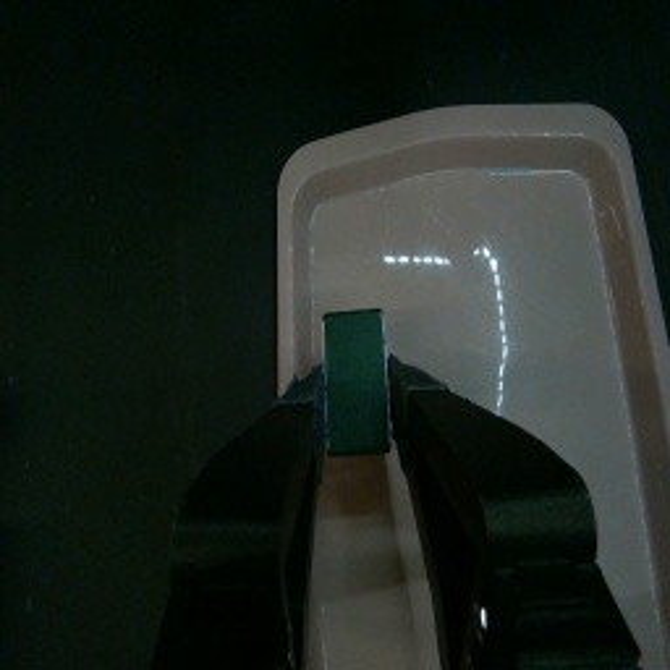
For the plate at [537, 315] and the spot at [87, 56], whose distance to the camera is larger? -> The spot at [87, 56] is more distant.
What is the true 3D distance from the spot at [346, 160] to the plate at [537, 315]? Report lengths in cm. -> Somewhere around 9.5 cm.
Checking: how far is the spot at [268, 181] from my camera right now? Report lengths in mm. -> The depth is 195 mm.
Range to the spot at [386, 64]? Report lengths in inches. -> Close to 7.9 in.
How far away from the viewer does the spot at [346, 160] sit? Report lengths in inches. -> 7.2 in or so.
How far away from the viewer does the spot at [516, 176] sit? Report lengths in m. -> I'd estimate 0.180 m.
